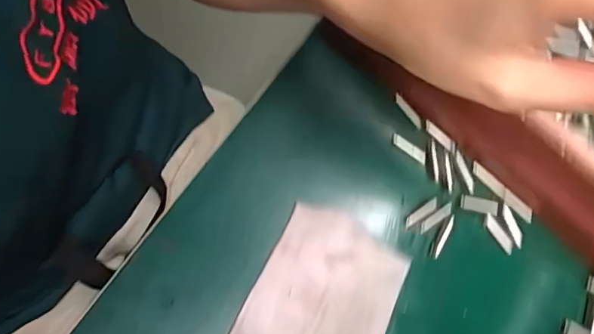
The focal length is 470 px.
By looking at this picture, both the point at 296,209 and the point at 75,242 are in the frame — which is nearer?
the point at 296,209

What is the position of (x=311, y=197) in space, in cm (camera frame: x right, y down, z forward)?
(0.9, 2.0, 30.1)

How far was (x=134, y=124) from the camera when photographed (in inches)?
15.45

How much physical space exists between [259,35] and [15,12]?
1.259ft

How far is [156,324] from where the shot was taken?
0.282m

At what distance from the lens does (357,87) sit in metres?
0.315

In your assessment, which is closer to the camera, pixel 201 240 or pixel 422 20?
pixel 422 20

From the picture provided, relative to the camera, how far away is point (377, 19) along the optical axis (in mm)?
179

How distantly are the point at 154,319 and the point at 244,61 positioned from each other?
36.5 centimetres

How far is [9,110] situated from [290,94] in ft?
0.529

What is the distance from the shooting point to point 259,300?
0.283 metres

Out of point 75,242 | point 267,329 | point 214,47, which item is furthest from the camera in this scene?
point 214,47

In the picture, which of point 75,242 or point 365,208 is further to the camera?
point 75,242

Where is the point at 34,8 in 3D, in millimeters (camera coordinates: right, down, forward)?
(-116, -70, 211)

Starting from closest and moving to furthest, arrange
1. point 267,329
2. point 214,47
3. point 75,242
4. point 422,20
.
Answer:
1. point 422,20
2. point 267,329
3. point 75,242
4. point 214,47

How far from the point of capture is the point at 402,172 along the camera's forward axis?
0.992ft

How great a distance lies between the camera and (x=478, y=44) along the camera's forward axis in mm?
151

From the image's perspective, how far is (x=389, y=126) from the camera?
1.013 feet

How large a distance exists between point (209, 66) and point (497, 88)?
46.2 cm

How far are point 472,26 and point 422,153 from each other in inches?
6.31

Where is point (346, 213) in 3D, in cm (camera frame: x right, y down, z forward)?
(3.2, 2.9, 29.7)

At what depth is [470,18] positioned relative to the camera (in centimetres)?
14.8

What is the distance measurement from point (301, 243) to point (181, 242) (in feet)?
0.241
